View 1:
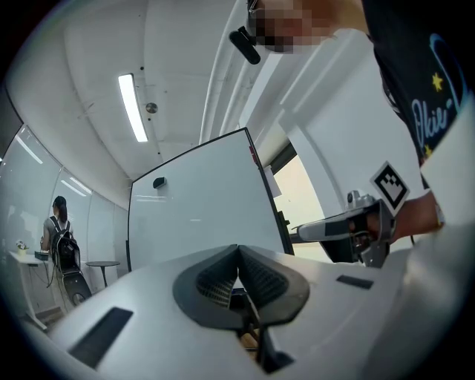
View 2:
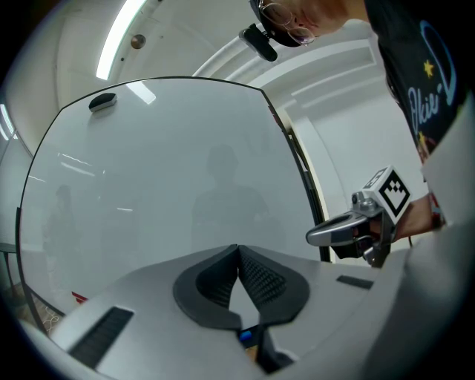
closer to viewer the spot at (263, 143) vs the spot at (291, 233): the spot at (291, 233)
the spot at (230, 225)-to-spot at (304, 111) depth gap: 38.7 cm
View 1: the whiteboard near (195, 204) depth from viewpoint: 62.4 cm
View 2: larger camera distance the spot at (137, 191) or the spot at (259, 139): the spot at (259, 139)
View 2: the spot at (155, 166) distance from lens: 21.5 cm
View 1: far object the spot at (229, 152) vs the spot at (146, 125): the spot at (146, 125)
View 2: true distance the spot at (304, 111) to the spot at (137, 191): 96.4 cm
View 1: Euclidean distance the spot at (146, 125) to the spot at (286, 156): 281.3 cm
